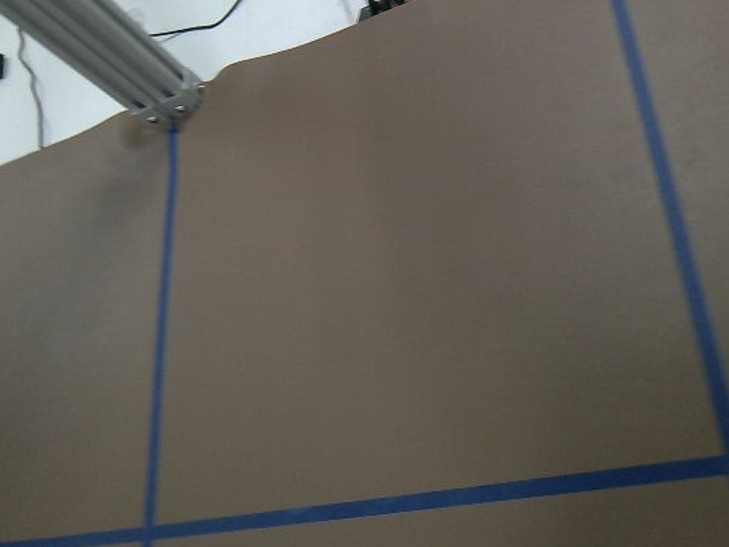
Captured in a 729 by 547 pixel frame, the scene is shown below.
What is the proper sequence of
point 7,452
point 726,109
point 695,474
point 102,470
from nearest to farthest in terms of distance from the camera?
1. point 695,474
2. point 726,109
3. point 102,470
4. point 7,452

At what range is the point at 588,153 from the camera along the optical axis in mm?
421

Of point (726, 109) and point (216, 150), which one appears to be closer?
point (726, 109)

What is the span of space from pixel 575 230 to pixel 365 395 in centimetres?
18.0

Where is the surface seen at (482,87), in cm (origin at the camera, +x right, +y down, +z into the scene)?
(9.0, -14.2, 47.3)

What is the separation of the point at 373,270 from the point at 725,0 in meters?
0.305

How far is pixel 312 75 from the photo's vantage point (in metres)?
0.551

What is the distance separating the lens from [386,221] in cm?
47.2

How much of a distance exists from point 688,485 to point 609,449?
0.043m

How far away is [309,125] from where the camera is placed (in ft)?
1.751

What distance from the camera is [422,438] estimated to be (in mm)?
408

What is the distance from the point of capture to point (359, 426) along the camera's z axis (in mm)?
429

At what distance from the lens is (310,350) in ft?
1.524

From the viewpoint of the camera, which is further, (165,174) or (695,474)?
(165,174)

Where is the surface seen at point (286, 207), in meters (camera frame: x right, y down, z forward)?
(-0.064, -0.054, 0.516)

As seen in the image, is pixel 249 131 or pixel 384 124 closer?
pixel 384 124

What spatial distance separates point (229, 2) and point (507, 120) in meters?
0.504

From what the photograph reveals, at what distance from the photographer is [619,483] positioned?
352 mm

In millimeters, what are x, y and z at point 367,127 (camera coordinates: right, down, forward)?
(3, -119, 507)

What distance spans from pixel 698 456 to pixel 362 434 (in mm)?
204

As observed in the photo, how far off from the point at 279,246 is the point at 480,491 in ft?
0.794

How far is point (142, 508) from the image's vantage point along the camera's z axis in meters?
0.482

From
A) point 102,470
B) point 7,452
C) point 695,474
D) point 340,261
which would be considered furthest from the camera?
point 7,452
